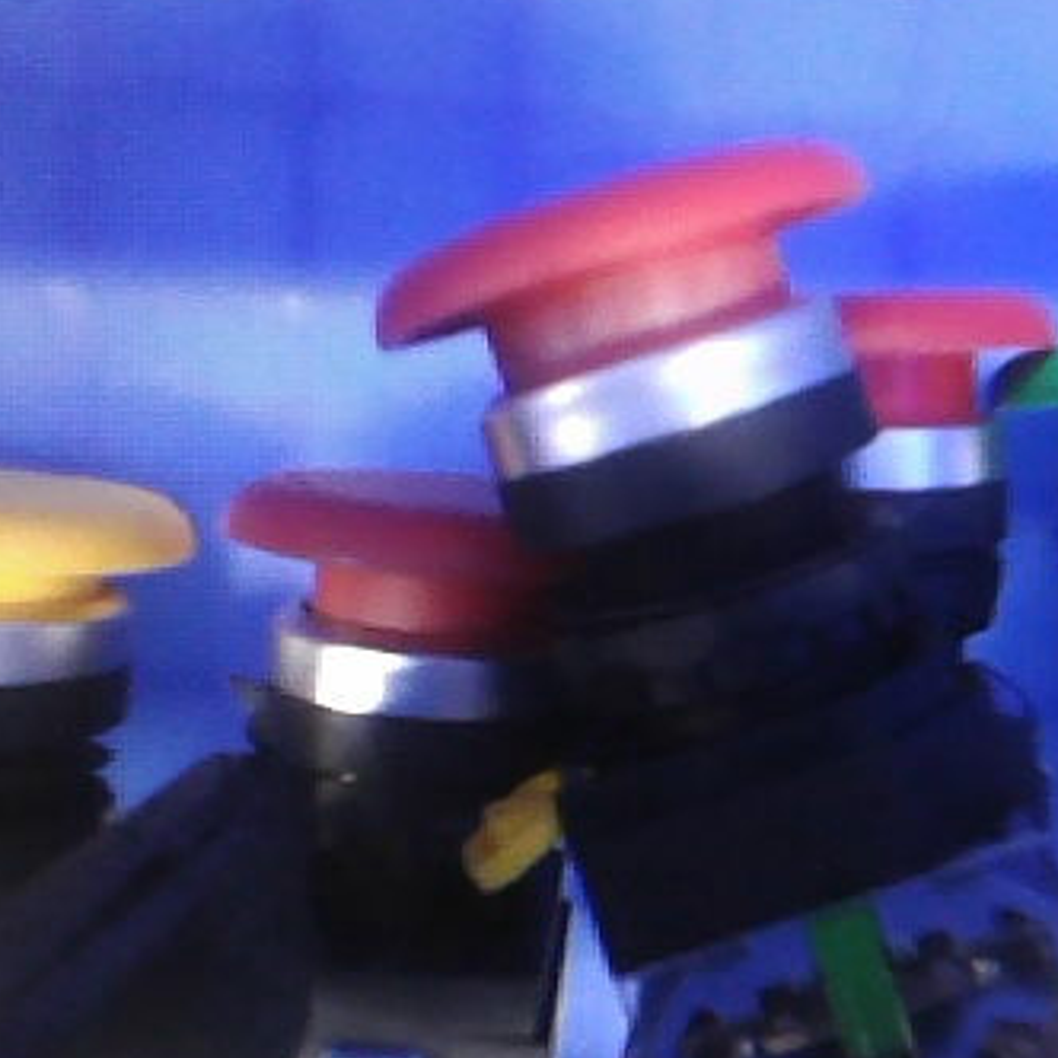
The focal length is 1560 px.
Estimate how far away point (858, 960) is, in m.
0.110
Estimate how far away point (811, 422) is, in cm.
11.0
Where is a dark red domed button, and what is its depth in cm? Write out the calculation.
Pixel: (658, 259)
Opposite edges: (380, 341), (859, 196)
Size in the image = √((859 − 380)² + (341 − 196)²) = 500 px
Actual size ≈ 3.6 cm
Distance = focal length × actual size / size in the image = 1560 × 3.6 / 500 = 11.2 cm
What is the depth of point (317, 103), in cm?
16.1
